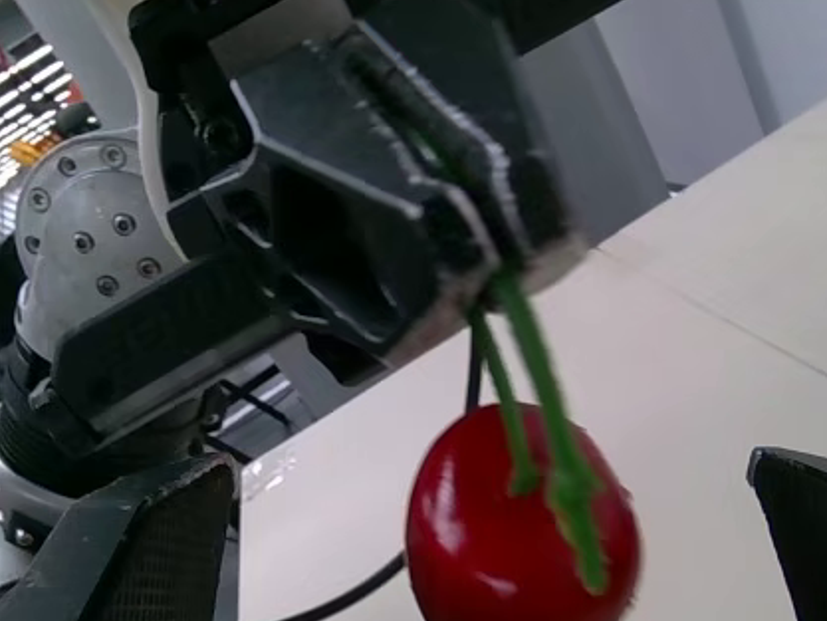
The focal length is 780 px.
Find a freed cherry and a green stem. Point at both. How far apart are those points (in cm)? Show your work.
Freed cherry: at (504, 600), depth ≈ 8.1 cm
Green stem: at (518, 443), depth ≈ 7.9 cm
Difference across the image ≈ 1.6 cm
Depth difference = 8.1 - 7.9 = 0.2 cm
Straight-line distance = √(difference across the image² + depth difference²) = √(1.6² + 0.2²) = 1.6 cm
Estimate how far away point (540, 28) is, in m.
0.119
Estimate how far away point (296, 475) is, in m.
0.679
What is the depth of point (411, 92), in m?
0.072
